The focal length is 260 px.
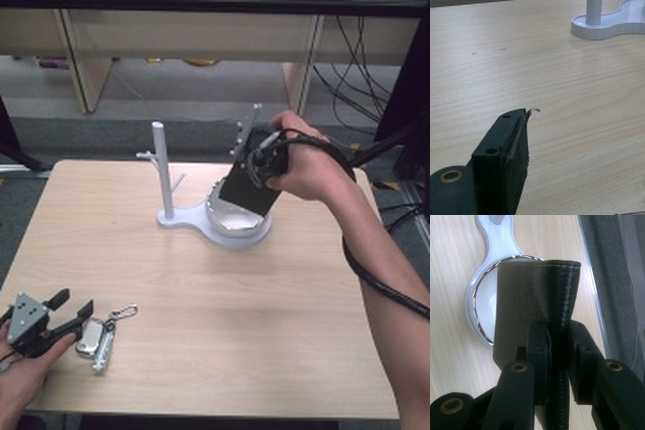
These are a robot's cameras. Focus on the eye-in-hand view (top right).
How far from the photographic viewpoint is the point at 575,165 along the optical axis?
0.166 m

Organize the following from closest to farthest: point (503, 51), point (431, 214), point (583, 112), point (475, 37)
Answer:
point (431, 214), point (583, 112), point (503, 51), point (475, 37)

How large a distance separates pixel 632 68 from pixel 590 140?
12.3 cm

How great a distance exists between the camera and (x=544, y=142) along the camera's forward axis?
7.24 inches

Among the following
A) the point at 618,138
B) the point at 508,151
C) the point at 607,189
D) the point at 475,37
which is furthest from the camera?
the point at 475,37

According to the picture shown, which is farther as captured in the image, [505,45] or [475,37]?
[475,37]

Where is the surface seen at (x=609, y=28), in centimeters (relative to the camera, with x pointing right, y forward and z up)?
(9.3, 32.4, 10.2)

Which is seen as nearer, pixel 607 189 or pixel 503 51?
pixel 607 189

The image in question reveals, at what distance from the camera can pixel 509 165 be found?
0.077m

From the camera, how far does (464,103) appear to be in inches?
8.88

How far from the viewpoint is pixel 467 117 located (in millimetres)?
210

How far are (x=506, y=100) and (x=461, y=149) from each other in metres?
0.061

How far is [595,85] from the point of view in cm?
24.2

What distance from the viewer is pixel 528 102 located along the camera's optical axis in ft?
0.733

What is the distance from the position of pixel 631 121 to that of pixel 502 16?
0.287 metres

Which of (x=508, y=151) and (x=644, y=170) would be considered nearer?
(x=508, y=151)

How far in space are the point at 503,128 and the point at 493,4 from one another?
0.419 m

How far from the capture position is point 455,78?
260 mm

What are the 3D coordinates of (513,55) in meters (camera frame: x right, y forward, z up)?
(-0.026, 0.295, 0.058)

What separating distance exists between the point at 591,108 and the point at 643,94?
53 mm

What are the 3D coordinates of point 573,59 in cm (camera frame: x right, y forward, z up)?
(4.1, 28.5, 5.4)

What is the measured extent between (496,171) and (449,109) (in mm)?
158

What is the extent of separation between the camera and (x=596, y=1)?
0.316 m
